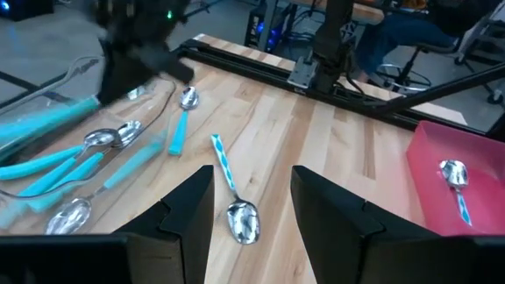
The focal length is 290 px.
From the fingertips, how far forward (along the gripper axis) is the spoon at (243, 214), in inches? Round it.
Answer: 8 in.
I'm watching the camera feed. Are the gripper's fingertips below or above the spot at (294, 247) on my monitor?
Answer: Above.
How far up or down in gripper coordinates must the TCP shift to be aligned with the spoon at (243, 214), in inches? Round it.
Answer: Down: 7 in.
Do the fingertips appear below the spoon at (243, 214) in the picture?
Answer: No.
